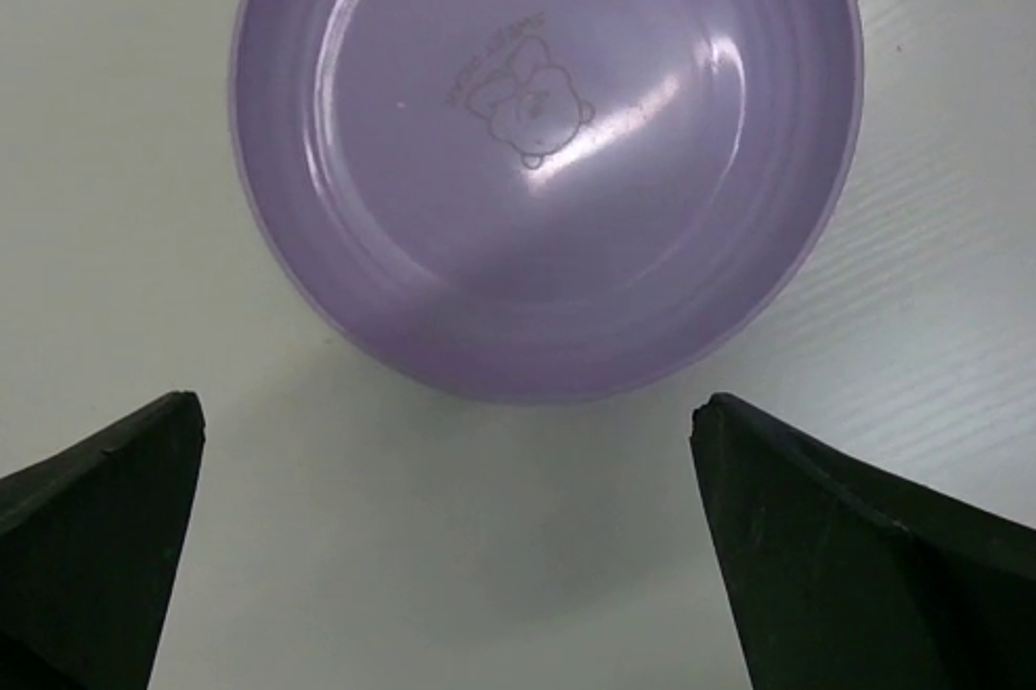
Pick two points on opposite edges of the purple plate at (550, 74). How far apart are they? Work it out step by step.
Physical size ≈ 19.8 cm
Opposite edges: (233, 88), (860, 88)
Size in the image = 860 − 233 = 627 px
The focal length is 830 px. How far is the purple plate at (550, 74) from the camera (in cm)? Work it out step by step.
Distance from the camera = focal length × physical size / size in the image = 830 × 19.8 / 627 = 26.2 cm
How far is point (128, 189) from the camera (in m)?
0.317
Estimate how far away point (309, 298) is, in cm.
28.1
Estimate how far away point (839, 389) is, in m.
0.273
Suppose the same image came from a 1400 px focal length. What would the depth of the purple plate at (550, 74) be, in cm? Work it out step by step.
Distance from the camera = focal length × physical size / size in the image = 1400 × 19.8 / 627 = 44.2 cm
